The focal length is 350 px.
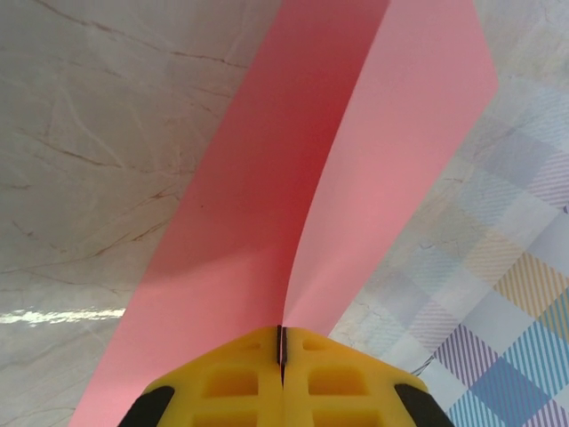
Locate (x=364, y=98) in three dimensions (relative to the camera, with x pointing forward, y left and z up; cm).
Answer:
(10.3, -2.5, 3.4)

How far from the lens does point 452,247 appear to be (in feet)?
0.882

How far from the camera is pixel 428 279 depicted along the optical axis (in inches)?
11.08

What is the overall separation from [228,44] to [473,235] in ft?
0.919

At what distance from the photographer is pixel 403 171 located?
144 mm

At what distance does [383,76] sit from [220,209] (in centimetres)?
6.1

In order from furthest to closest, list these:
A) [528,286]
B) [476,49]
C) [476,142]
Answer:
[528,286], [476,142], [476,49]

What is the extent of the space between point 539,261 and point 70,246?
27.69 inches

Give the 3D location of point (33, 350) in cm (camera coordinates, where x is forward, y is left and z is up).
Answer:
(8.4, 6.0, -3.3)

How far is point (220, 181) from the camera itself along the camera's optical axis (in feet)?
0.290

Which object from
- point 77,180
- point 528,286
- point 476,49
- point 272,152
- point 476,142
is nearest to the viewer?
point 77,180

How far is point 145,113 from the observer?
0.221ft

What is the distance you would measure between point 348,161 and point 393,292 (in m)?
0.154

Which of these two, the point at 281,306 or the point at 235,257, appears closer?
the point at 235,257

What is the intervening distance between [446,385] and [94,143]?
2.482ft

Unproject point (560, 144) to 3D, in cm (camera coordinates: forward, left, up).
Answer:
(28.6, -23.3, 5.8)

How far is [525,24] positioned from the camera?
135 millimetres

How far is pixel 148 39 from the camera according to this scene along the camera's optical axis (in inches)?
2.36

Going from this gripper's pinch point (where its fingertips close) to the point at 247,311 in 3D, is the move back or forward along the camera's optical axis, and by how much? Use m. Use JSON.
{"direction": "forward", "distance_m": 0.042}

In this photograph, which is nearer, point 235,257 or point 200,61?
point 200,61

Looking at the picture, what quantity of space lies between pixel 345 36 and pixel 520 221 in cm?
39.2

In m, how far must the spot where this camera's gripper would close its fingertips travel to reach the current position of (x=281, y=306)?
0.057

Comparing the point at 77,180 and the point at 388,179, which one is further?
the point at 388,179

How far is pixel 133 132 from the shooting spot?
0.223 ft

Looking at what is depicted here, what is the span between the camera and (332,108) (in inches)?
3.82

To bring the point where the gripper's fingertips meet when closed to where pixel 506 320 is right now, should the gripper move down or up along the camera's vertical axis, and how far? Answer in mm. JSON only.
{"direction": "down", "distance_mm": 149}

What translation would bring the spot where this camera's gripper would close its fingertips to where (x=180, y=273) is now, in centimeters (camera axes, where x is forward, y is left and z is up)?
(0.7, 2.9, 1.8)
